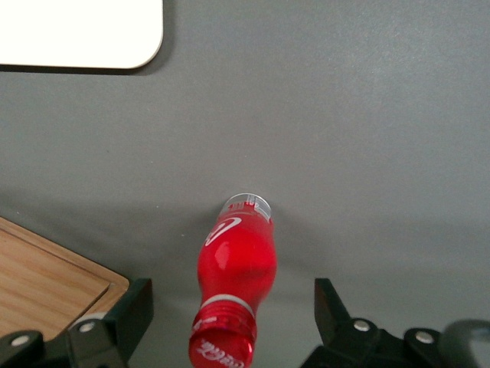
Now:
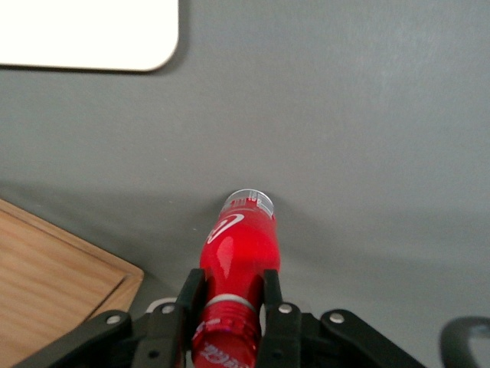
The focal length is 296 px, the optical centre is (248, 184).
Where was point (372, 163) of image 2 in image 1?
[367, 163]
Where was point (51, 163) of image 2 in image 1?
[31, 168]
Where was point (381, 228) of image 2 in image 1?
[378, 230]
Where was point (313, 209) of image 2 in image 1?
[307, 212]
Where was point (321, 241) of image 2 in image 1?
[316, 245]
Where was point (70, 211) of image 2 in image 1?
[51, 219]
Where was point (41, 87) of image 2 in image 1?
[19, 88]
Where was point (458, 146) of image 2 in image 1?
[454, 143]
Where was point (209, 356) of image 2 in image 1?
moved
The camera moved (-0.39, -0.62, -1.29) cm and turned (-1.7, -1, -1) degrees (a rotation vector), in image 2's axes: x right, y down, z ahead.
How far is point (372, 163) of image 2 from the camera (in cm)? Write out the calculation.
In image 1: (367, 163)
Lens distortion: small
Corrected for the turn = (367, 163) rotated by (1.7, 1, 1) degrees = (374, 156)
Parallax in y = 156 - 163 = -7 px, too small to triangulate
Estimated depth ~ 29.7 cm
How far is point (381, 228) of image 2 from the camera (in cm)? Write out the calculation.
In image 1: (378, 230)
Lens distortion: small
Corrected for the turn = (378, 230) rotated by (1.7, 1, 1) degrees = (383, 224)
Parallax in y = 224 - 228 = -4 px, too small to triangulate
Estimated depth ~ 31.2 cm
